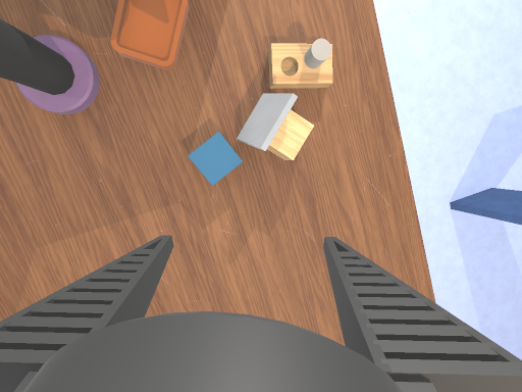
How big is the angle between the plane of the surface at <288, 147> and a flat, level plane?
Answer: 0°.
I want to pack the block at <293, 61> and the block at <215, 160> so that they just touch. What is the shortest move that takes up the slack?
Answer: 9.6 cm.
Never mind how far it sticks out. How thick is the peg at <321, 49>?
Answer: 2.6 cm.
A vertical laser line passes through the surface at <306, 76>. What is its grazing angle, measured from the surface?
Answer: 90°.
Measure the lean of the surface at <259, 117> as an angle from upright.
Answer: 23°.
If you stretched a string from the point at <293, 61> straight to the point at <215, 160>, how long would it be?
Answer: 17.3 cm.
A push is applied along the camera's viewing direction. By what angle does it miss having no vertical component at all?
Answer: 79°.
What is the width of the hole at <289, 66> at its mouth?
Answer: 2.4 cm.
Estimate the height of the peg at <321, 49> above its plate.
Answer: 3.1 cm.
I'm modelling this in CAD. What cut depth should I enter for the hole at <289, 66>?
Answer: 1.3 cm.
